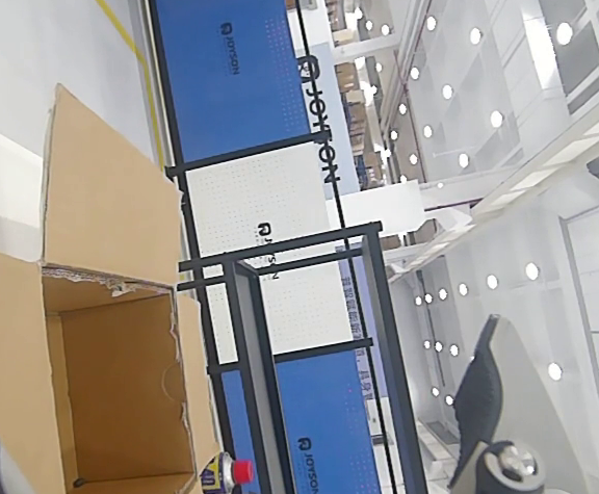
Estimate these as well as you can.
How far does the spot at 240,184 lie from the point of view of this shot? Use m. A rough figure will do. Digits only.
3.5
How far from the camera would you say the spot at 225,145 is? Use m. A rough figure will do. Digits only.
3.5
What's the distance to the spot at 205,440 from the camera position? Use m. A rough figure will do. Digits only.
0.6
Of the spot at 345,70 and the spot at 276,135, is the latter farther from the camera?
no
